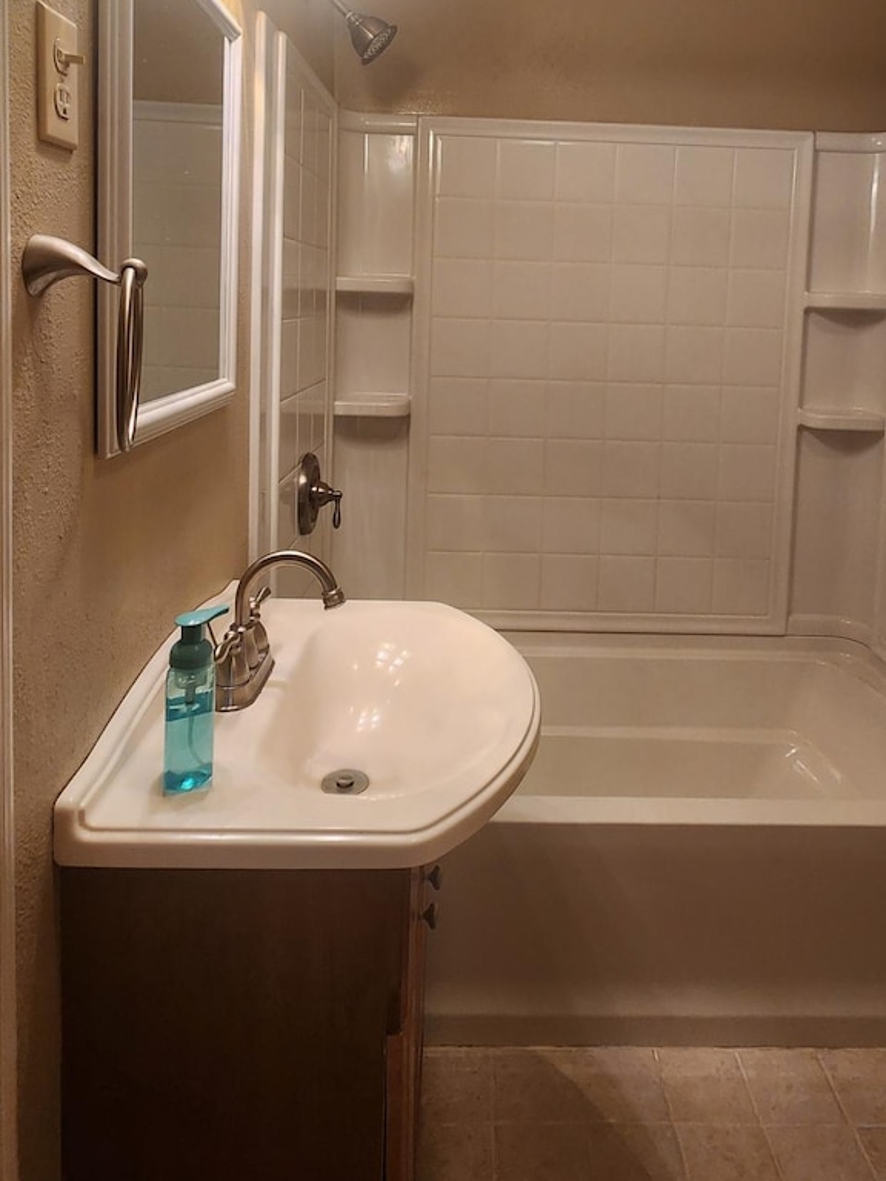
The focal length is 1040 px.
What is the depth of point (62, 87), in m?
0.871
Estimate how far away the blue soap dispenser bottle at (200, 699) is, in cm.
100.3
